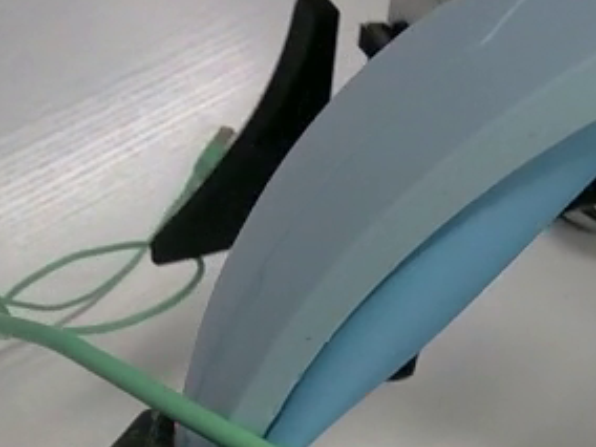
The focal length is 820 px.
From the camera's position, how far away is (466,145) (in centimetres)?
9.0

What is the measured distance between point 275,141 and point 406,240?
24.4cm

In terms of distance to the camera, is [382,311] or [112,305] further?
[112,305]

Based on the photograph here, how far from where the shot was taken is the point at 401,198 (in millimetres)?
91

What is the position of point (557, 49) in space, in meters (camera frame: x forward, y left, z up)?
(0.091, -0.027, 0.018)

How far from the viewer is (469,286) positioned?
0.11 m

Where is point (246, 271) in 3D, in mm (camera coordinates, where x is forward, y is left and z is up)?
(108, 7, -6)

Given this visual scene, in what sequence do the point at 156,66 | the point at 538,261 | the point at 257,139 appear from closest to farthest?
the point at 257,139 → the point at 156,66 → the point at 538,261

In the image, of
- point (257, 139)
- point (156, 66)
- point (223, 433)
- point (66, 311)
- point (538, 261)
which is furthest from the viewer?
point (538, 261)

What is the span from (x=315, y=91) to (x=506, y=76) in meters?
0.24

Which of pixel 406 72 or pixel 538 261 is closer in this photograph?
pixel 406 72

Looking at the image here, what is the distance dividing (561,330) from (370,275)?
50.8 centimetres

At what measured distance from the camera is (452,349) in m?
0.54

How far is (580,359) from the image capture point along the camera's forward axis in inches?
22.36

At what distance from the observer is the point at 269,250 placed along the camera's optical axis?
0.342 ft

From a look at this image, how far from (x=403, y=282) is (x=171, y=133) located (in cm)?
42.0

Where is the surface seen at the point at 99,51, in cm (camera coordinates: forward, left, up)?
(50.3, 12.0, 10.2)

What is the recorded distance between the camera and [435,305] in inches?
4.17

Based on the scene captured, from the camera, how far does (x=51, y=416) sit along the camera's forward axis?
442mm

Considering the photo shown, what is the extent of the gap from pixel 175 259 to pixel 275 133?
6.9 centimetres

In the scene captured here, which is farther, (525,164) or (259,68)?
(259,68)

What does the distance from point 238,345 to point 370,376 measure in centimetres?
1.8

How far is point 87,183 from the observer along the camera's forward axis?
481 millimetres
